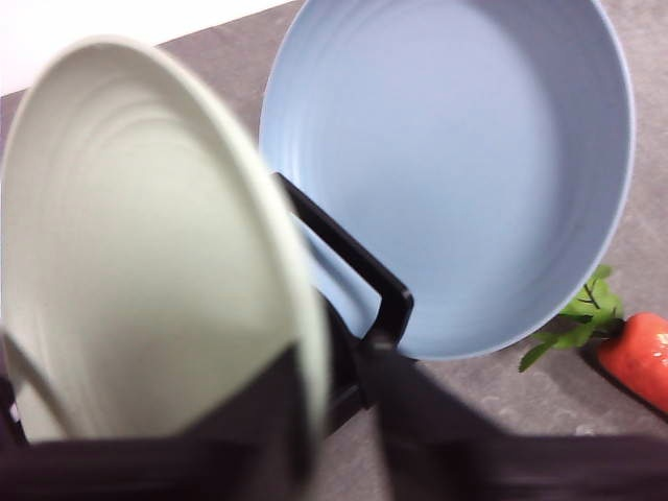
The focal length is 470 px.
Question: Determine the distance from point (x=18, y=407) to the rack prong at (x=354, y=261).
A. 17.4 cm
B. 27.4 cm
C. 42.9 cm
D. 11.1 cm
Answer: A.

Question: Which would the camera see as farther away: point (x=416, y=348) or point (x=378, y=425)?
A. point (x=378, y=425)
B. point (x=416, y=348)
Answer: B.

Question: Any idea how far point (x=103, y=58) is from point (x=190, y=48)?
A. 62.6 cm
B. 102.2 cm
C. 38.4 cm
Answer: C.

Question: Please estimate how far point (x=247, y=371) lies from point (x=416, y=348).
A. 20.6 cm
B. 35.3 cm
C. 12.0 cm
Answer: C.

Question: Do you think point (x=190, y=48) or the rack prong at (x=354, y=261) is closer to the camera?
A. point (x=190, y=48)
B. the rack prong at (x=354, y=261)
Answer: B.

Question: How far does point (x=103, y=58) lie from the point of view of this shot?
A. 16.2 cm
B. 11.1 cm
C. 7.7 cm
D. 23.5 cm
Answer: A.

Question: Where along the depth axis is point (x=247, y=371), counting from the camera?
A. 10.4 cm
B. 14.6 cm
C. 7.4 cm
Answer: B.

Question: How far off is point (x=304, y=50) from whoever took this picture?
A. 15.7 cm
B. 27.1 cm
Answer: B.

